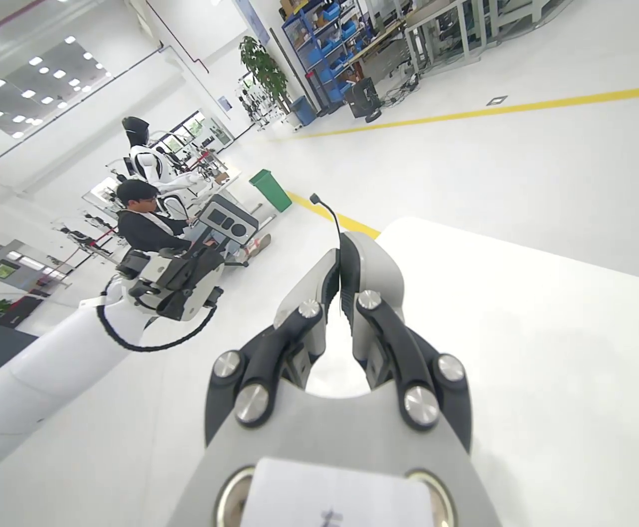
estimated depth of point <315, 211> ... 92 in.
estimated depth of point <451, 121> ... 84 in.
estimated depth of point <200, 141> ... 224 in.
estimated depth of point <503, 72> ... 87 in.
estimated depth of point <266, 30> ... 157 in.
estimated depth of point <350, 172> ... 99 in.
